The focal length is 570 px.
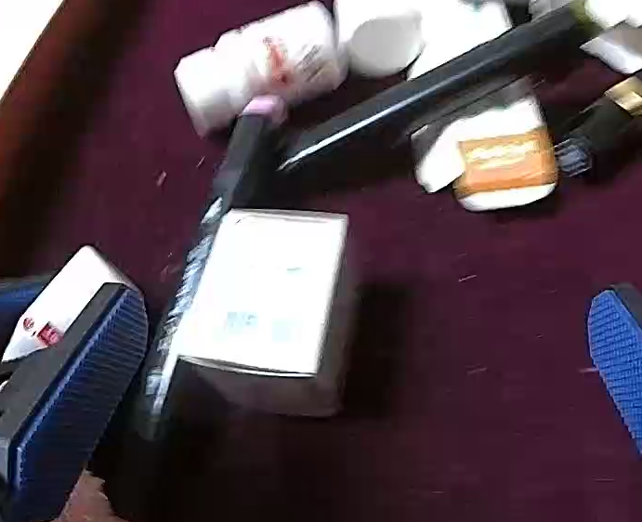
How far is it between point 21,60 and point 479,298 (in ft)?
0.685

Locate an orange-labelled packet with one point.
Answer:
[503, 160]

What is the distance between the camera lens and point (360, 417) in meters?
0.155

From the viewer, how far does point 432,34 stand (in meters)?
0.210

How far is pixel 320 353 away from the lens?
0.432 feet

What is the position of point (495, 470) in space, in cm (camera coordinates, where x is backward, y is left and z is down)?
(-14.0, -4.4, 5.7)

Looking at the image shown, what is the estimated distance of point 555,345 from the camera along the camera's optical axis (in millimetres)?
153

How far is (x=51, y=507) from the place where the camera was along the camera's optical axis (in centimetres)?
7.6

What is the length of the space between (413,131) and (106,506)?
15.2 cm

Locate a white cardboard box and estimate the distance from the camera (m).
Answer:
(268, 299), 0.139 m

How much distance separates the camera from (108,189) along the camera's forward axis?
219 mm

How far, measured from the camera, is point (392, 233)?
18.4cm

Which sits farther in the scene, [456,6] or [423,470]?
[456,6]

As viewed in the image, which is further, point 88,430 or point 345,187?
point 345,187

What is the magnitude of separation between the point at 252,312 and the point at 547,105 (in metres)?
0.139

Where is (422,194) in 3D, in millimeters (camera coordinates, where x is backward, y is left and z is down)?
(-189, -34, -22)

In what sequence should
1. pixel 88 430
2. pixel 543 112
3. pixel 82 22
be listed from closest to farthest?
pixel 88 430
pixel 543 112
pixel 82 22

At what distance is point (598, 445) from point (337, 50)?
0.538 ft

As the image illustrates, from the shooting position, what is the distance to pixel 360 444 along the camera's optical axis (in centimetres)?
15.1
